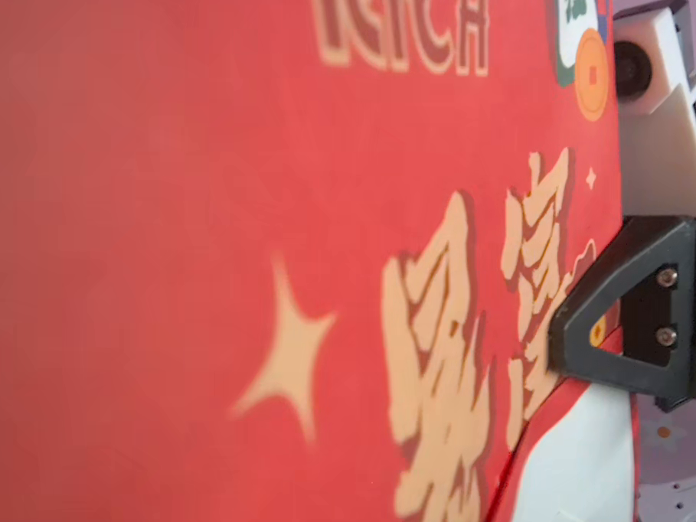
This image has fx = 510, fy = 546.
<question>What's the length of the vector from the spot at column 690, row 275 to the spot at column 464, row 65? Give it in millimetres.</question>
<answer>about 148 mm</answer>
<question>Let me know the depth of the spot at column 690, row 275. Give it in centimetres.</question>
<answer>about 18 cm</answer>
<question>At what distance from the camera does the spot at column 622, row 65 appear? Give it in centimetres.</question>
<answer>about 18 cm</answer>
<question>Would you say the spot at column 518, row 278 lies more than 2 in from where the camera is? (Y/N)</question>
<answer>Y</answer>
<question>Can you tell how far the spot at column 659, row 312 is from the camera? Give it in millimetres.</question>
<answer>about 173 mm</answer>
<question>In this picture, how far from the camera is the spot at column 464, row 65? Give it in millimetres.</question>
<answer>about 87 mm</answer>
